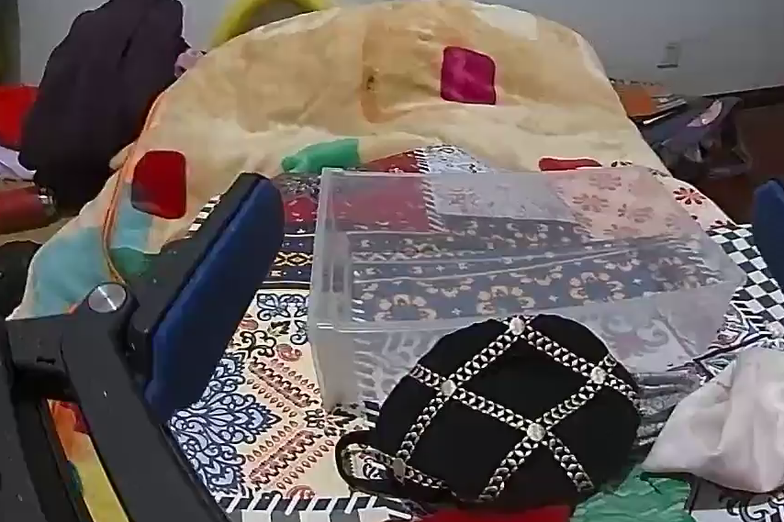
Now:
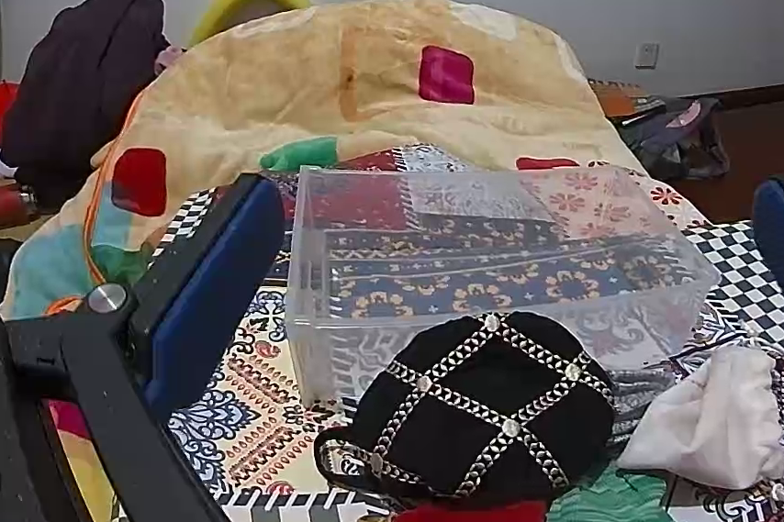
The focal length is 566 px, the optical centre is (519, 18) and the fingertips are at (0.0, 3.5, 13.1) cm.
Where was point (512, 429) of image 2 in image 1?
[536, 433]
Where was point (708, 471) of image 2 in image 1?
[733, 474]
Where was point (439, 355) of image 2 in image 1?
[463, 358]
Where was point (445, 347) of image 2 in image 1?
[469, 350]
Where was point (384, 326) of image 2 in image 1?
[407, 329]
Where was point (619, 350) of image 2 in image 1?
[644, 353]
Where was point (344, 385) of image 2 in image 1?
[367, 389]
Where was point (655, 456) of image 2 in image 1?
[681, 459]
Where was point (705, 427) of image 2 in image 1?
[731, 430]
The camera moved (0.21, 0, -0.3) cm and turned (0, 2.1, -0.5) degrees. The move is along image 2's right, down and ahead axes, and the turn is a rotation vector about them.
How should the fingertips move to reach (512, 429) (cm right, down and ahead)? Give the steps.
In image 1: (536, 433)
Lens distortion: too large to triangulate
Depth by eye: about 19.9 cm
Right of the camera: about -0.3 cm
Down from the camera: about 18.0 cm
Offset = (right, down, depth) - fingertips = (-0.3, 18.0, 19.9) - (0.0, 3.5, 13.1) = (-0.3, 14.5, 6.8) cm
Would closing now pinch that exact spot? no
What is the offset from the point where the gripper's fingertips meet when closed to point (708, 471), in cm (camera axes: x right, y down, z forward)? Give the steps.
In image 1: (733, 474)
Lens distortion: too large to triangulate
Depth by eye: about 19.7 cm
Right of the camera: about 9.2 cm
Down from the camera: about 22.1 cm
Offset = (right, down, depth) - fingertips = (9.2, 22.1, 19.7) - (0.0, 3.5, 13.1) = (9.2, 18.6, 6.6) cm
Would closing now pinch that exact spot? no
